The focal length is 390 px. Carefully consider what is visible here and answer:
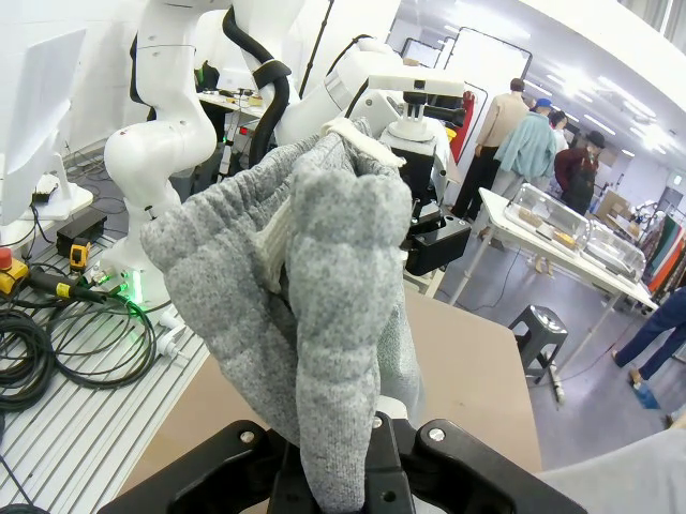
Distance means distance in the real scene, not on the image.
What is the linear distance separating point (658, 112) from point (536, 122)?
259.6 cm

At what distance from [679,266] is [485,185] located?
2832mm

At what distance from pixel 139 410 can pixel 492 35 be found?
5.000 meters

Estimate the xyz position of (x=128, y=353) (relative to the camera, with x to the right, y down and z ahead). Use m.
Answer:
(-0.415, 0.170, 0.657)

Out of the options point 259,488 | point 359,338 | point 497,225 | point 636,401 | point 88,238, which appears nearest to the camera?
point 359,338

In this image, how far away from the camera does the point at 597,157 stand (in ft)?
10.780

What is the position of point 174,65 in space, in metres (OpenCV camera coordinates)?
(-0.312, -0.371, 0.604)

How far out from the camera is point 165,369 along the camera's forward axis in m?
0.672

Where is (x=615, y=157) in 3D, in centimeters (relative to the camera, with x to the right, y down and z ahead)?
(415.5, -165.1, 470.9)

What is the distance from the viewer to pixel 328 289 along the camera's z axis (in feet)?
0.215

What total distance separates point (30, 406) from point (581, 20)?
4566 millimetres

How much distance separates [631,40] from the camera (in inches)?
99.90

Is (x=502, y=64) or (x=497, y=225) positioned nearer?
(x=497, y=225)

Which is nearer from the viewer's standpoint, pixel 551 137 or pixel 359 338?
pixel 359 338

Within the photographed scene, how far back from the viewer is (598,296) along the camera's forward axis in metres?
3.948

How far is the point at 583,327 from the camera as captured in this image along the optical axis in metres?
3.097

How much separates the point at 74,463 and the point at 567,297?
163.93 inches

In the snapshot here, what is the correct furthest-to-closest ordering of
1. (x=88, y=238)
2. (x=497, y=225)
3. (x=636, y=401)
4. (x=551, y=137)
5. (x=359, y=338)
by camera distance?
1. (x=551, y=137)
2. (x=636, y=401)
3. (x=497, y=225)
4. (x=88, y=238)
5. (x=359, y=338)

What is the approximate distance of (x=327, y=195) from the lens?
6.5 cm

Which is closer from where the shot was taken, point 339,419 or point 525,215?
point 339,419

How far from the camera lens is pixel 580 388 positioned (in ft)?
7.537

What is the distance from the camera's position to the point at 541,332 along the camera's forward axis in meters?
2.003

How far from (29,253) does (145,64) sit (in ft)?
1.773
